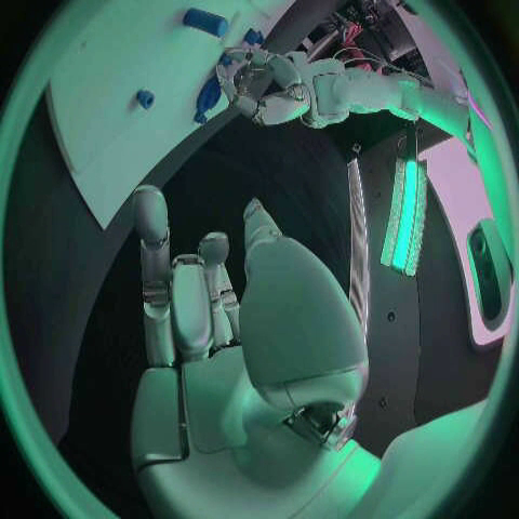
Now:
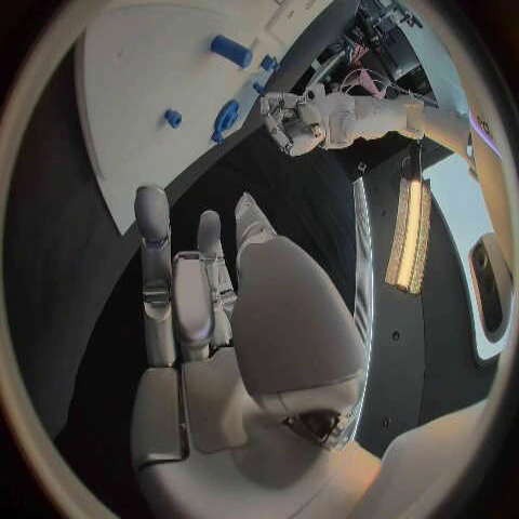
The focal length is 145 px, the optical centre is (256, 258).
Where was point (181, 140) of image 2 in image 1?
[158, 122]
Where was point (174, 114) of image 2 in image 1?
[146, 93]
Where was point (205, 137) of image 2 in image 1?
[187, 119]
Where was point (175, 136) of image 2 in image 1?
[150, 119]
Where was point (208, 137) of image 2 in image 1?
[190, 119]
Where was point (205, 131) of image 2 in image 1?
[186, 111]
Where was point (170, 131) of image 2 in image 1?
[143, 113]
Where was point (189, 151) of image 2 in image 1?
[170, 135]
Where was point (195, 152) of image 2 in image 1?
[176, 136]
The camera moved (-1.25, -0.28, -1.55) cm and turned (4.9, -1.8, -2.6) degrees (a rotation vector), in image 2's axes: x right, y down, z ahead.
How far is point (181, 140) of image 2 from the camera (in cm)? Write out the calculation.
In image 1: (158, 122)
Lens distortion: too large to triangulate
Depth by eye ≈ 17.5 cm
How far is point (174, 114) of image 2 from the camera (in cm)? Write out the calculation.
In image 1: (146, 93)
Lens distortion: too large to triangulate
Depth by eye ≈ 10.9 cm
